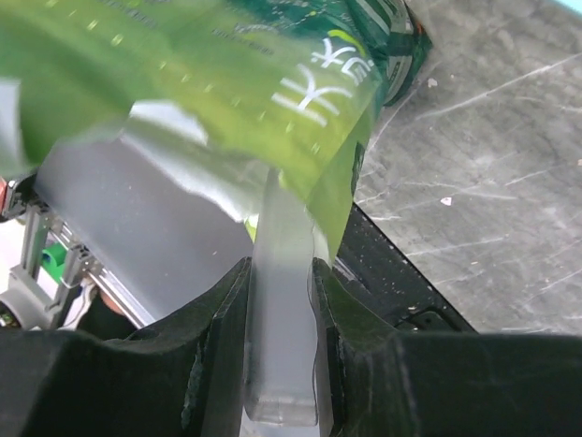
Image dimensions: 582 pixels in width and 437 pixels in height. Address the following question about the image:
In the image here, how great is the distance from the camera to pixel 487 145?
0.985ft

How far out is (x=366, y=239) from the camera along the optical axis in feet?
1.301

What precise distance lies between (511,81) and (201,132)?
247 millimetres

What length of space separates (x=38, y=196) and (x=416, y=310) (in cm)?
72.6

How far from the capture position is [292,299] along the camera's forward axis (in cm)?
12.3

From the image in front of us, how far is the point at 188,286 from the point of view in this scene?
1.975 ft

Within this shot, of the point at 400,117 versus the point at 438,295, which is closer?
the point at 400,117

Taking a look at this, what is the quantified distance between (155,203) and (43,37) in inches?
16.01

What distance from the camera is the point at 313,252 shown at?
0.443 feet

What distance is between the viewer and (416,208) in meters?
0.355

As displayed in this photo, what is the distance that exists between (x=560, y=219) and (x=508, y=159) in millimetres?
66

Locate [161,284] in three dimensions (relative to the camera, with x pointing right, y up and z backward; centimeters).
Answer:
(-22.4, -11.3, -63.9)

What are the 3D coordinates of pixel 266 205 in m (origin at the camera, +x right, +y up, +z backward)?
(-0.010, 0.005, -0.144)

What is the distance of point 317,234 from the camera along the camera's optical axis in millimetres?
141

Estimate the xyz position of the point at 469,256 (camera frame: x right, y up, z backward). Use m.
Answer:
(0.171, -0.037, -0.350)

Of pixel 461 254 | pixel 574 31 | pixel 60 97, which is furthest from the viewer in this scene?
pixel 461 254

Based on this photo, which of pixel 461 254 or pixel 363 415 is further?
pixel 461 254

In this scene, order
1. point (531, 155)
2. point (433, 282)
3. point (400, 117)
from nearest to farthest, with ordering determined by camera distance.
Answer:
point (531, 155)
point (400, 117)
point (433, 282)

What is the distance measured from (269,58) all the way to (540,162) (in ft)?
0.784

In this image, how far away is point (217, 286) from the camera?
0.351 ft

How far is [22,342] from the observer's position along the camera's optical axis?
3.4cm

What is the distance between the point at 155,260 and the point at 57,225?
0.931ft

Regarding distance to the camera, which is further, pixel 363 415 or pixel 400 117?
pixel 400 117
